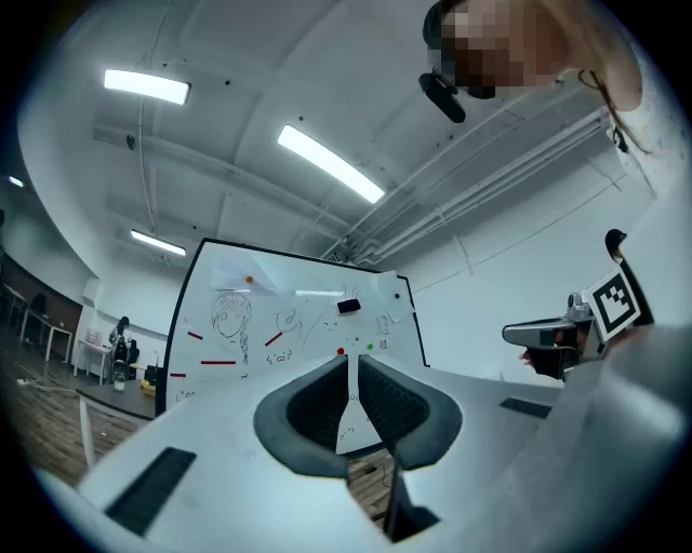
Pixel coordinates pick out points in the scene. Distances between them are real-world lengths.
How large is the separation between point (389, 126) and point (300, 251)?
2631 mm

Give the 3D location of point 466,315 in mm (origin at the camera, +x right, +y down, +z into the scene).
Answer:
(1623, 557, 1923)

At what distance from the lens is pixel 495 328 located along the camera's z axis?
5.076 ft

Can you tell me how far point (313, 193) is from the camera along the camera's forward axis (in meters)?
2.325

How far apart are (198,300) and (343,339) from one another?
2.039ft

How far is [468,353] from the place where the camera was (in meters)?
1.753

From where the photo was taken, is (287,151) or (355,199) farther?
(355,199)

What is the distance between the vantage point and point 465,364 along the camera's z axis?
1742 millimetres

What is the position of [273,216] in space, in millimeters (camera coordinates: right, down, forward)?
(-1270, -999, 2525)

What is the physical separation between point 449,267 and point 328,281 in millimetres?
2261

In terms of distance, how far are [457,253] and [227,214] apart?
384.9cm

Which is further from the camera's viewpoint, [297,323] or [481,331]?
[481,331]

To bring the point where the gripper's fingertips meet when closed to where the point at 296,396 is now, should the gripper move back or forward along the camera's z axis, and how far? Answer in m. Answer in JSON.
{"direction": "back", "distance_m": 0.050}

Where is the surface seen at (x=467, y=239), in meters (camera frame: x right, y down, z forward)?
(1.824, -0.556, 2.144)

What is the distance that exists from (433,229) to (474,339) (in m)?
1.689

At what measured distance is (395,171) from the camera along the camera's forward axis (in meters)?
2.108

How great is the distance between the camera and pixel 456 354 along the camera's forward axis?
187.7 centimetres

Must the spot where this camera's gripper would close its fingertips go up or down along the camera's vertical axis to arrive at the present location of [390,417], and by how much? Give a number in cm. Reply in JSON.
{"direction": "down", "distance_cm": 2.3}

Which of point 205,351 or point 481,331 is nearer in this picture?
point 205,351

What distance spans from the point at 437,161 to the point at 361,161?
3.646 ft

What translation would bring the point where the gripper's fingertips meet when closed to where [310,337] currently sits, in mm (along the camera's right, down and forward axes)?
(-162, 203, 529)

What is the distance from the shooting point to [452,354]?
1930mm

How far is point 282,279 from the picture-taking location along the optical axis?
27.84 inches

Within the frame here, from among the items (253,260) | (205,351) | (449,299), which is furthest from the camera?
(449,299)

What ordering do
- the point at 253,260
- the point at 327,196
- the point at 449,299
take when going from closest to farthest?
the point at 253,260
the point at 449,299
the point at 327,196

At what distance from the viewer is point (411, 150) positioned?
6.103ft

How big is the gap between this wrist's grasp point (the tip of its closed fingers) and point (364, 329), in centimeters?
68.8
